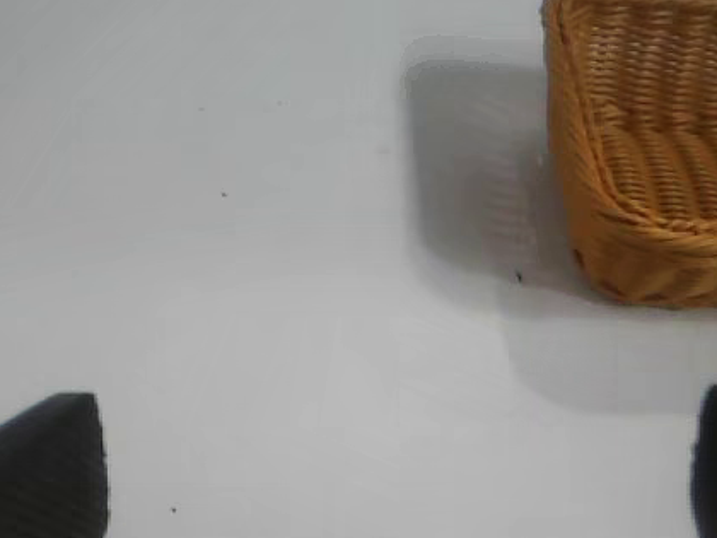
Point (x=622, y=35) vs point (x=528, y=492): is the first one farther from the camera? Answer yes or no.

yes

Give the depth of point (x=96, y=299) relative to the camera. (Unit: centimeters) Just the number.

44.6

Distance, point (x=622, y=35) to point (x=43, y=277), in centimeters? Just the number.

34.3

